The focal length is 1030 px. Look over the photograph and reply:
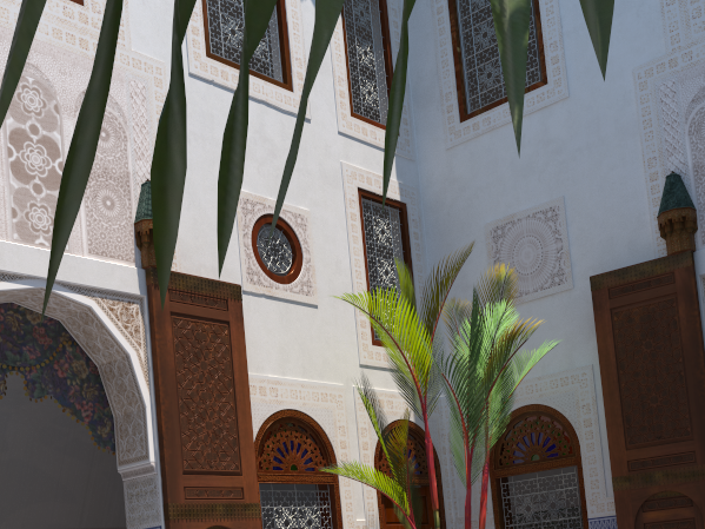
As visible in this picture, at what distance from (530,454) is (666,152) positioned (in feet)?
6.00

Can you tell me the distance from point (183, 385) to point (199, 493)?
20.5 inches

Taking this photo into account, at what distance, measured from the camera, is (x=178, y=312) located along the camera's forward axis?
200 inches

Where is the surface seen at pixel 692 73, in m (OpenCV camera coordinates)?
(1.81, -0.98, 5.84)

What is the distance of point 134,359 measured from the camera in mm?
4866

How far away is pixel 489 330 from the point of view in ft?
18.2

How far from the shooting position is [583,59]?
6.33 m

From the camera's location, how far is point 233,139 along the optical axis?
3.85ft

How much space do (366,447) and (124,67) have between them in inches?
93.0

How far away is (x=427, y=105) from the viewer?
708 centimetres

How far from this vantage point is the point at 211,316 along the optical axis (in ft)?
17.1

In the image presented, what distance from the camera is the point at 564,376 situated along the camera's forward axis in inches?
236

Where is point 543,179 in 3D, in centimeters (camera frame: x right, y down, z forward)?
(113, -48, 637)

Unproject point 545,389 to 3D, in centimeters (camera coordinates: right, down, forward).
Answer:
(114, 72, 607)

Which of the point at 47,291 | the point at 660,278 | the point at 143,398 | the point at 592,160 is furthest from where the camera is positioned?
the point at 592,160

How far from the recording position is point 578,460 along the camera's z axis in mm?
5841

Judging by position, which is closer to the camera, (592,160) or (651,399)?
(651,399)

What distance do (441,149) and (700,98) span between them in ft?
5.66

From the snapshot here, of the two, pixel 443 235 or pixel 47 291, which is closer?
pixel 47 291

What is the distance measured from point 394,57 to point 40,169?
301 cm

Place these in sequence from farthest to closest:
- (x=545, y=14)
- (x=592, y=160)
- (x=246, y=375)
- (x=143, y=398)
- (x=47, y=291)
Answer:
(x=545, y=14)
(x=592, y=160)
(x=246, y=375)
(x=143, y=398)
(x=47, y=291)

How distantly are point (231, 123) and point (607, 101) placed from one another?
5.28 meters

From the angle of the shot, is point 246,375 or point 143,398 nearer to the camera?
point 143,398
